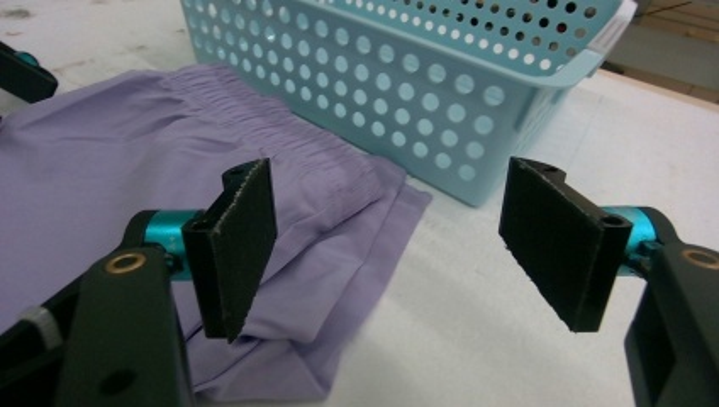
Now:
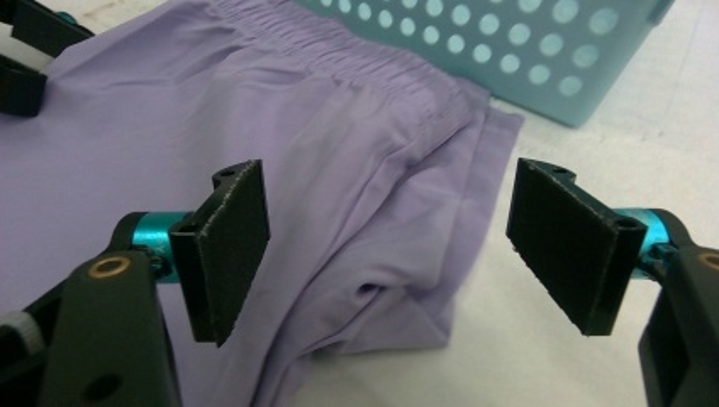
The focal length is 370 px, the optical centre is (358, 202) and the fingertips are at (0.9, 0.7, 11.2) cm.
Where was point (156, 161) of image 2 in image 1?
[86, 212]
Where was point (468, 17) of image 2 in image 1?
[386, 109]
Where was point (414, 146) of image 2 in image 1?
[322, 215]
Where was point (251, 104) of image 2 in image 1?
[182, 168]
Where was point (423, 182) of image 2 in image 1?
[329, 247]
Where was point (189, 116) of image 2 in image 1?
[127, 172]
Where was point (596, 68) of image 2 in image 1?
[484, 160]
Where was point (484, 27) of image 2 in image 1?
[398, 118]
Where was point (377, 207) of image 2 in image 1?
[279, 268]
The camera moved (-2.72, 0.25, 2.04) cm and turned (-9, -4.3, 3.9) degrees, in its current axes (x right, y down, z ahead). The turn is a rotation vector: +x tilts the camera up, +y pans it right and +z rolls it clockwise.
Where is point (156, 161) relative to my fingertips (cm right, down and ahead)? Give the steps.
Match in image 1: (86, 212)
Lens distortion: small, but there's too little parallax to triangulate reliably
Depth ≈ 16.6 cm
Right of the camera = (x - centre x) * depth / focal length = (156 - 358) * 16.6 / 370 = -9.1 cm
Down from the camera = (y - centre y) * depth / focal length = (161 - 202) * 16.6 / 370 = -1.8 cm
Offset = (right, down, depth) - fingertips = (-9.1, -1.8, 16.6) - (0.9, 0.7, 11.2) = (-10.0, -2.5, 5.4) cm
Would the fingertips close on that exact spot? no
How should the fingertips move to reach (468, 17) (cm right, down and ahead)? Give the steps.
Match in image 1: (386, 109)
Lens distortion: small
With the camera's turn undone = (386, 109) rotated by (9, 4.3, -3.9) degrees = (408, 40)
Parallax in x = 408 - 468 = -60 px
Pixels from centre = 408 - 358 = 50 px
Depth = (focal length * move right - pixels from centre * move ahead) / parallax = (370 * (-2.72) - 50 * 2.04) / (-60) = (-1006.4 - 102) / (-60) = -1108.4 / (-60) = 18.5 cm
Right of the camera = (x - centre x) * depth / focal length = (468 - 358) * 18.5 / 370 = 5.5 cm
Down from the camera = (y - centre y) * depth / focal length = (17 - 202) * 18.5 / 370 = -9.2 cm
Offset = (right, down, depth) - fingertips = (5.5, -9.2, 18.5) - (0.9, 0.7, 11.2) = (4.6, -9.9, 7.3) cm
Would the fingertips close on that exact spot? no
